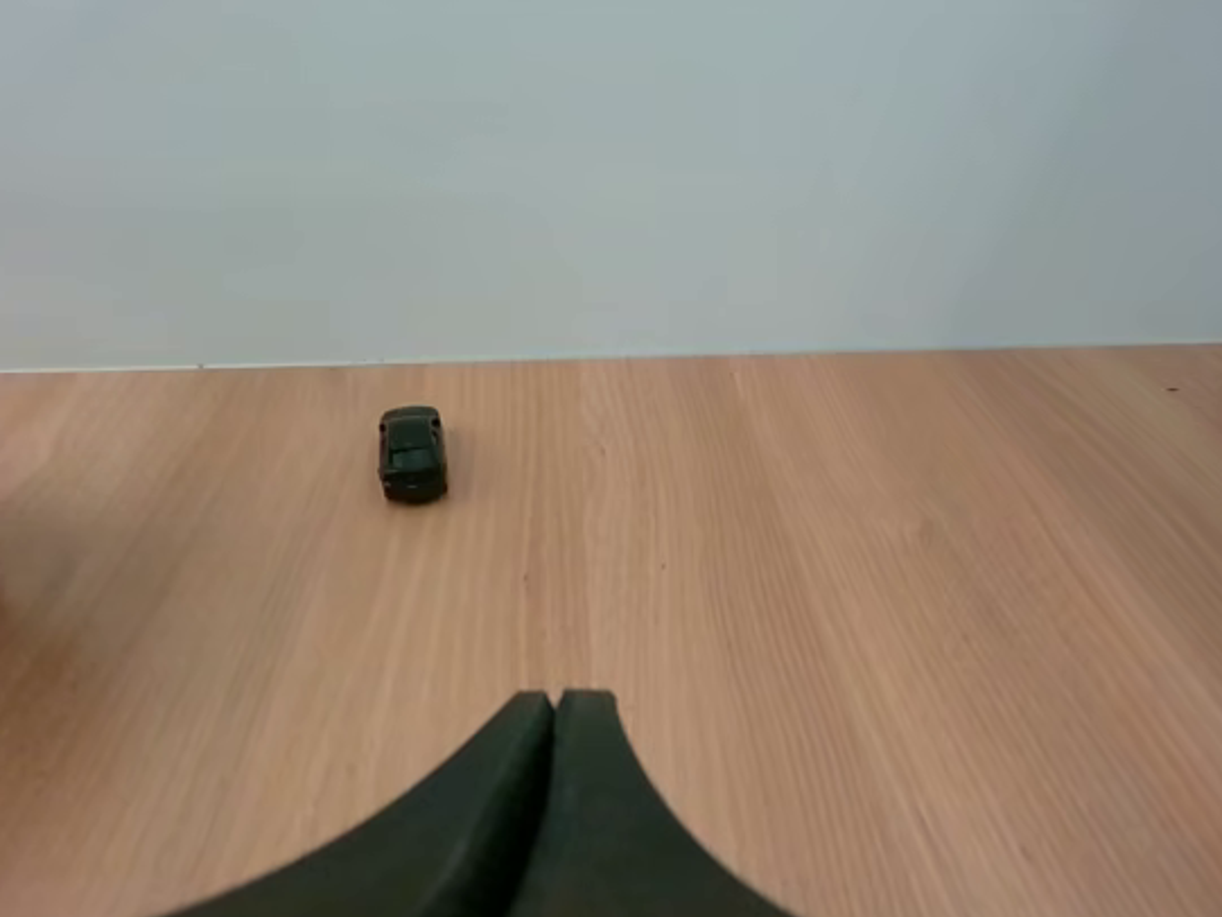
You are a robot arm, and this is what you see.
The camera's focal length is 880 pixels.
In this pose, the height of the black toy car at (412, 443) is 20 millimetres.
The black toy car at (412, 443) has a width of 27 millimetres.
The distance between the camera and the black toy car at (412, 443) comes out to 377 millimetres.
